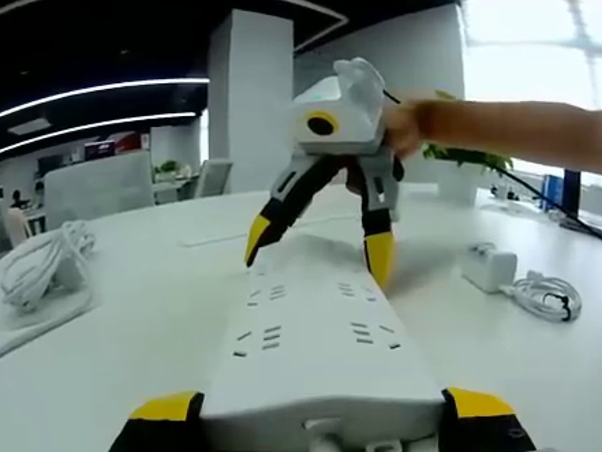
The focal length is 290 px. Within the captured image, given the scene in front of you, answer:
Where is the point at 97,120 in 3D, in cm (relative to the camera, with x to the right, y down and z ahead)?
(-364.9, -201.1, 400.3)

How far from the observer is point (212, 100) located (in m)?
2.801

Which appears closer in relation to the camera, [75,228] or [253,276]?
[253,276]

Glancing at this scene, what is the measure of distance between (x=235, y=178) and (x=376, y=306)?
2.652 metres

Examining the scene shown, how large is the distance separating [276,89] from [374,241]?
2.847m

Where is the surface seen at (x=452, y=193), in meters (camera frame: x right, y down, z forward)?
(0.472, -0.114, 0.816)

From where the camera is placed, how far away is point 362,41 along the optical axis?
2.671 meters

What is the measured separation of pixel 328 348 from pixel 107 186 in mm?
1099

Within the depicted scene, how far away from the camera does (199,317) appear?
191 millimetres

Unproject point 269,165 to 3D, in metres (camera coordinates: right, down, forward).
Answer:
(-0.309, -0.593, 2.795)

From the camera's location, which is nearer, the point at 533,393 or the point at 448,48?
the point at 533,393

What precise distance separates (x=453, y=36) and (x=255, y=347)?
2812 mm

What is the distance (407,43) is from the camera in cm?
224.7

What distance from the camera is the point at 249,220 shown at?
523 mm

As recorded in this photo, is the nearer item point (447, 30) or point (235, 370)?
point (235, 370)

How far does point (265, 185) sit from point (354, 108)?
8.665ft

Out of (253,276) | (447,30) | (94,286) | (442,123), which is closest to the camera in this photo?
(253,276)

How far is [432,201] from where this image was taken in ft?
2.454

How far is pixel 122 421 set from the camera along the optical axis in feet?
0.300

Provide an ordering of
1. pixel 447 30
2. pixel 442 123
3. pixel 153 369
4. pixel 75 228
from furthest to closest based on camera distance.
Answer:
1. pixel 447 30
2. pixel 75 228
3. pixel 442 123
4. pixel 153 369

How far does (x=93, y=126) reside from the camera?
13.379 feet

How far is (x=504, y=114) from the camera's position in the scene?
0.235m

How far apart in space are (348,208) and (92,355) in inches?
22.04
